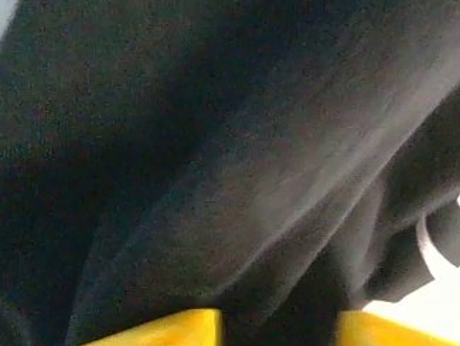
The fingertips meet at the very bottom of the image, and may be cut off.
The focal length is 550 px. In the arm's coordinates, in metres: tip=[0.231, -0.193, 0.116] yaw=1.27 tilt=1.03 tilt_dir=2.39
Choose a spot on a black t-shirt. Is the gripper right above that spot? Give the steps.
Black t-shirt: pixel (286, 80)
Spot straight below the gripper: (257, 341)
Gap right in the picture ≈ -0.016 m, ignoring height (the point only appears right of the landing spot because of the viewpoint)
Gap up in the picture ≈ 0.033 m
Picture right, in the arm's axes = (cos(yaw), sin(yaw)) = (cos(1.27), sin(1.27)) = (0.296, 0.955)
Picture up, in the arm's axes = (-sin(yaw), cos(yaw)) = (-0.955, 0.296)
Move = gap right × picture right + gap up × picture up = -0.016 × (0.296, 0.955) + 0.033 × (-0.955, 0.296) = (-0.036, -0.006) m
Goal = tip + move = (0.231, -0.193) + (-0.036, -0.006) = (0.195, -0.199) m
Distance to move = √((-0.036)² + (-0.006)²) = 0.036 m
Lined up (within 0.02 m)? 0.036 ≥ 0.02, so no
